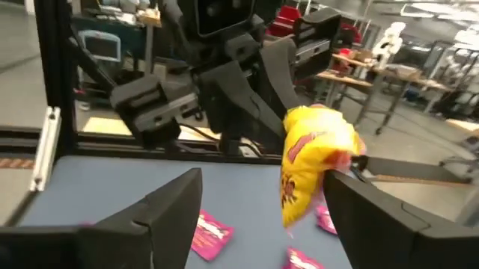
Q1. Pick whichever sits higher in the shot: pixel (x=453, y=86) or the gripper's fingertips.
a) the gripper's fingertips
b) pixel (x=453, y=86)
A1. b) pixel (x=453, y=86)

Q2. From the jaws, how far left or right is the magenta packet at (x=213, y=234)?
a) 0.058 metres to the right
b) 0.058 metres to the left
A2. b) 0.058 metres to the left

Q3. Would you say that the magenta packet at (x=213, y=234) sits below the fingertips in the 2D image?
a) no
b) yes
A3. b) yes

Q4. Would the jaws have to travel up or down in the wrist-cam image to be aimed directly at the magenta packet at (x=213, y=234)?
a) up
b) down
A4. b) down

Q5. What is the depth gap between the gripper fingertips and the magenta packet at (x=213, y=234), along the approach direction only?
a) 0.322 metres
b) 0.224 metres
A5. b) 0.224 metres

